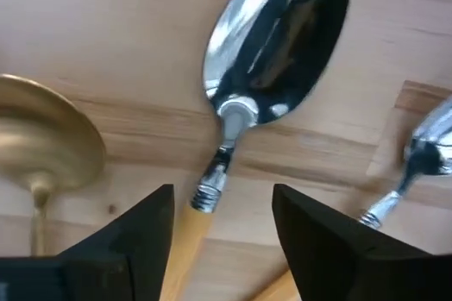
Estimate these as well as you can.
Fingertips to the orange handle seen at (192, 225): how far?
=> 2.5 centimetres
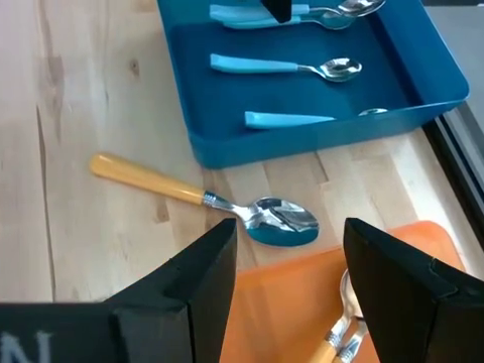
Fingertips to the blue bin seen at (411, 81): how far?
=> 30.7 centimetres
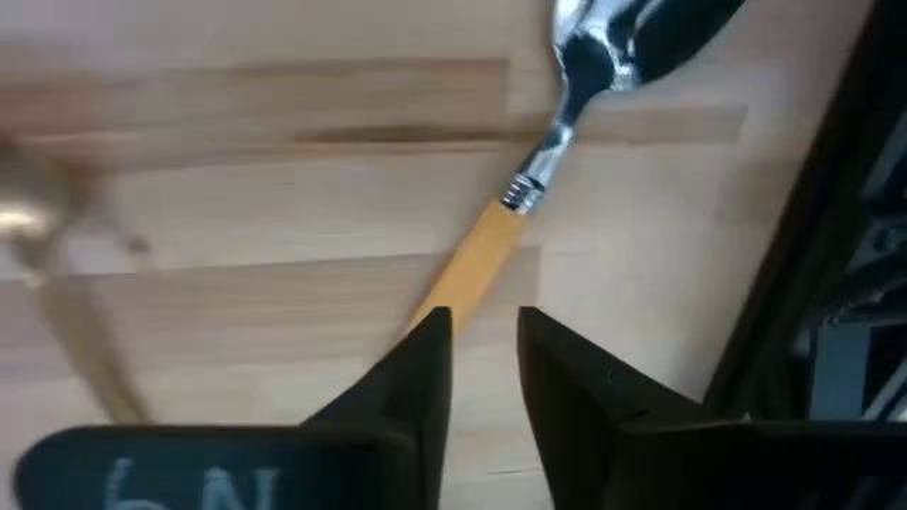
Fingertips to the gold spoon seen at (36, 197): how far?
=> 12.3 centimetres
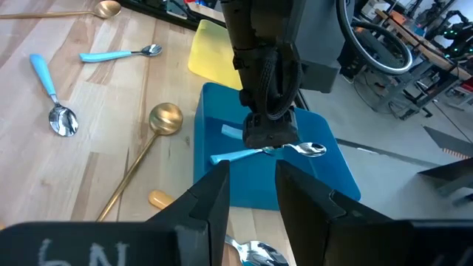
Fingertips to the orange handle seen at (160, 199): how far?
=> 22.0 centimetres
